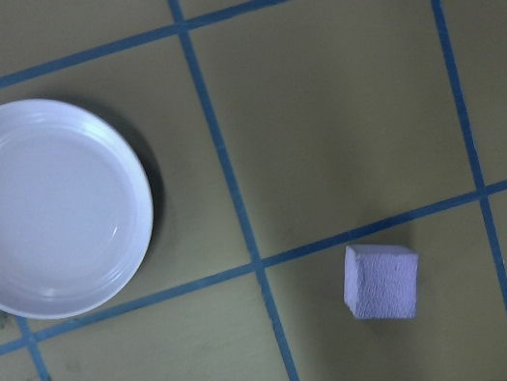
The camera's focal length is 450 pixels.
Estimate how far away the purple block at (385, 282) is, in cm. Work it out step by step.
True span ≈ 6.8 cm
Edge pixels: (345, 281), (416, 283)
Span in the image = sqrt((416 - 345)^2 + (283 - 281)^2) = 71 px
Distance = focal length * true span / span in the image = 450 * 6.8 / 71 = 43.1 cm
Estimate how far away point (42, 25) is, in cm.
41.4
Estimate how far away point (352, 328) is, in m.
0.465
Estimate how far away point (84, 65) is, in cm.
42.0
